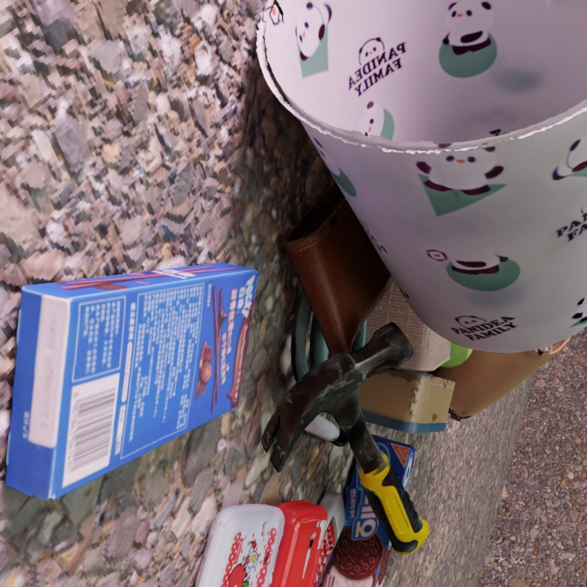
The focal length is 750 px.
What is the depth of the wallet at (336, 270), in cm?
56.9
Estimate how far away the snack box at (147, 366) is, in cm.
36.8
